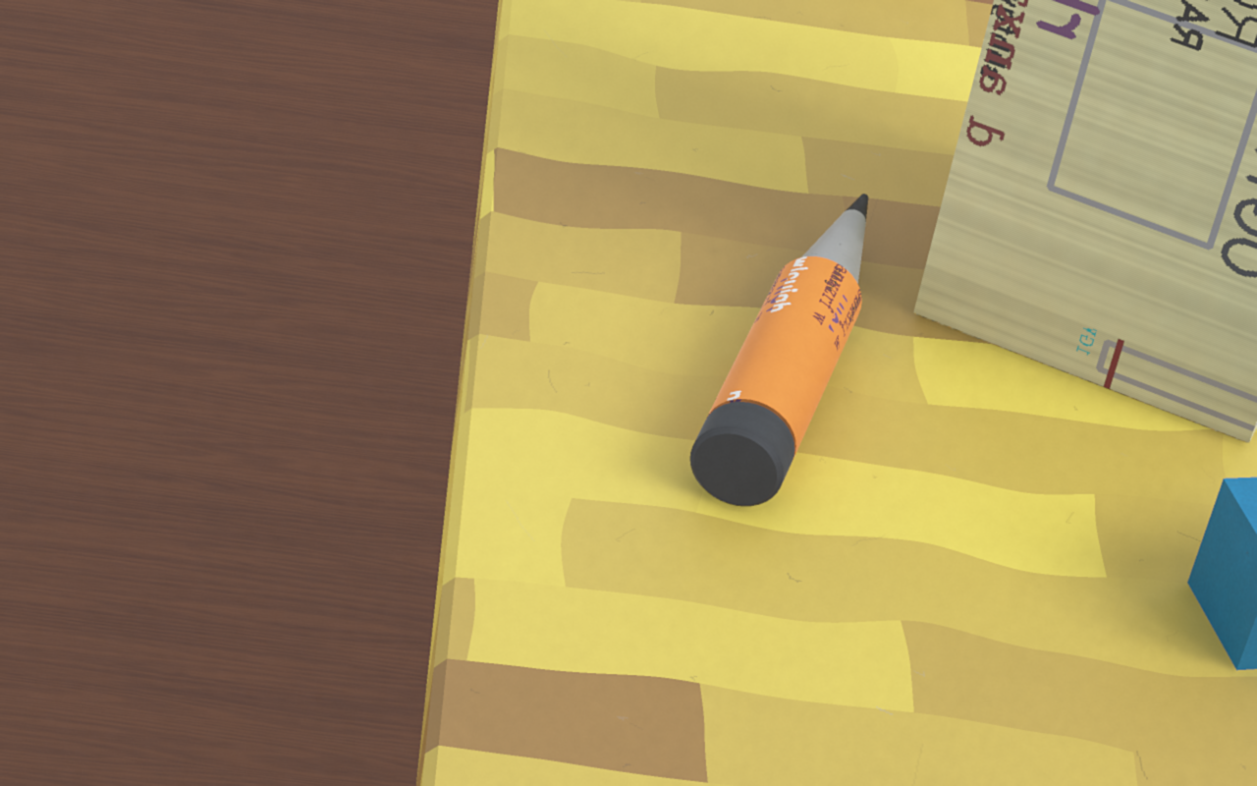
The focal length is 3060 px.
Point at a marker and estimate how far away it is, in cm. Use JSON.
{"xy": [783, 368], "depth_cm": 56.4}
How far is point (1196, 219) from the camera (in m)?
0.577
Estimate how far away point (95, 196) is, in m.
2.148
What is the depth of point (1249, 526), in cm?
53.7
